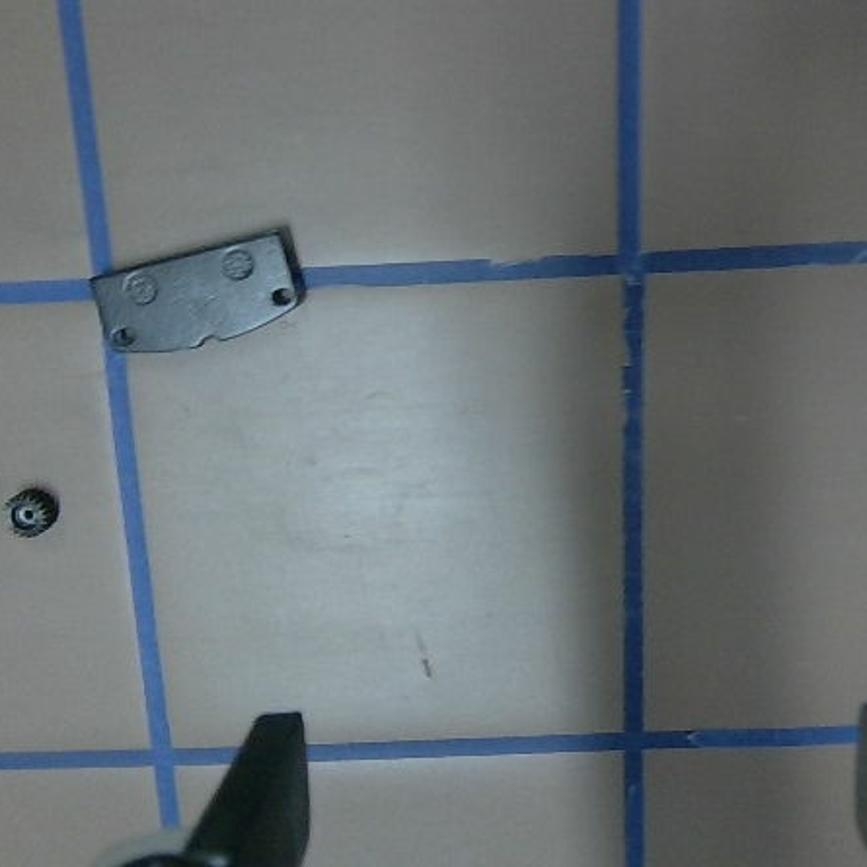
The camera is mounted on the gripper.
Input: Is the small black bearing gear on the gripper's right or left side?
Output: Left
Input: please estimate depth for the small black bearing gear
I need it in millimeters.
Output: 431 mm
